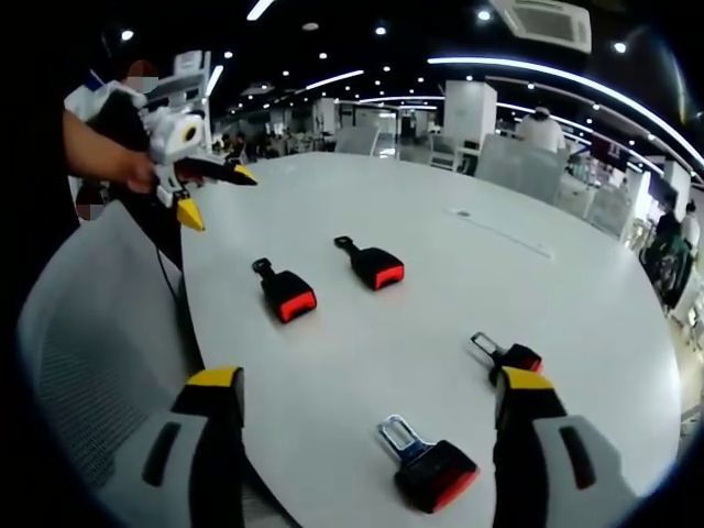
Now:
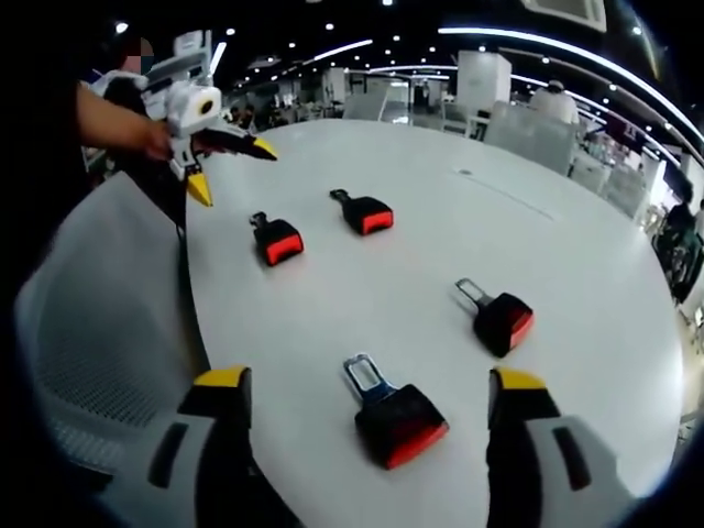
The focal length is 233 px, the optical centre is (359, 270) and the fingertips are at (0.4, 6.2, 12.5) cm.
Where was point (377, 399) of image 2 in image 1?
[415, 457]
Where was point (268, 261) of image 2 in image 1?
[281, 317]
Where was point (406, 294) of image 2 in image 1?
[424, 351]
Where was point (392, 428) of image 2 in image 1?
[434, 481]
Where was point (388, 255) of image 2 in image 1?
[401, 310]
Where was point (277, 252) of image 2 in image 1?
[291, 309]
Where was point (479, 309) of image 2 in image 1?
[494, 362]
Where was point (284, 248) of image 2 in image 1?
[298, 305]
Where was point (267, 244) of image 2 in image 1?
[281, 301]
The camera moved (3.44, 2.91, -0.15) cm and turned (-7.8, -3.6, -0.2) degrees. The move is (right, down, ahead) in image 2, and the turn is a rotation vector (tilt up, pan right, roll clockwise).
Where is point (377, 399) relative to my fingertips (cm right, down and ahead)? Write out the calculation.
Same point in image 1: (415, 457)
Lens distortion: too large to triangulate
Depth by eye ≈ 13.8 cm
Right of the camera ≈ 1.2 cm
Down from the camera ≈ 8.7 cm
Offset = (right, down, depth) − fingertips = (1.2, 8.7, 13.8) − (0.4, 6.2, 12.5) = (0.8, 2.5, 1.3) cm
Between the fingers? no
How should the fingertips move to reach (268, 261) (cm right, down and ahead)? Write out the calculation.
Same point in image 1: (281, 317)
Lens distortion: small
Without the rotation = (281, 317) rotated by (7.8, 3.6, 0.2) degrees = (298, 284)
Parallax in x = 298 − 268 = 30 px
Pixels from centre = 298 − 359 = -61 px
Depth = (focal length × move right − pixels from centre × move ahead) / parallax = (233 × 3.44 − (-61) × (-0.15)) / 30 = (801.52 − 9.15) / 30 = 792.37 / 30 = 26.4 cm
Right of the camera ≈ -10.8 cm
Down from the camera ≈ -1.1 cm
Offset = (right, down, depth) − fingertips = (-10.8, -1.1, 26.4) − (0.4, 6.2, 12.5) = (-11.2, -7.3, 13.9) cm
Between the fingers? no
